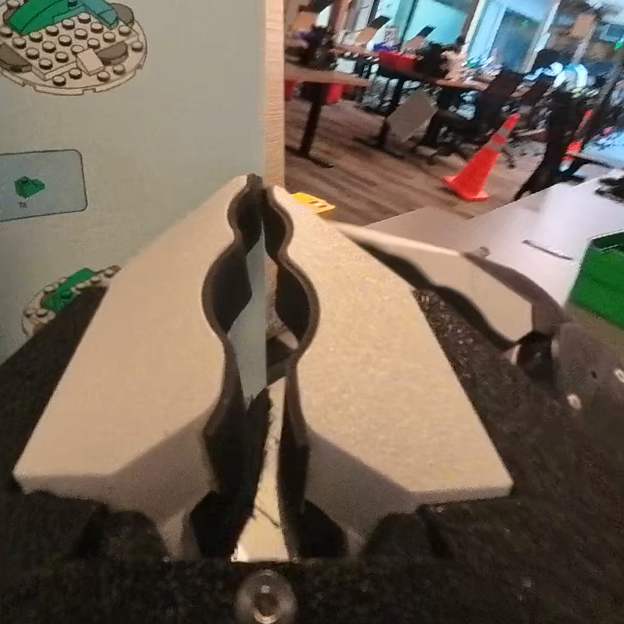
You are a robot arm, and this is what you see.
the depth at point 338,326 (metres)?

0.090 metres

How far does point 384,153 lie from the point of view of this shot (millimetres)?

4734 millimetres

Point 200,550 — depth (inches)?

12.2 inches

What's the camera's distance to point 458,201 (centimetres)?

405.4 centimetres

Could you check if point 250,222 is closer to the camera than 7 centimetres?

No

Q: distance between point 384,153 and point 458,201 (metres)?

1.018 metres

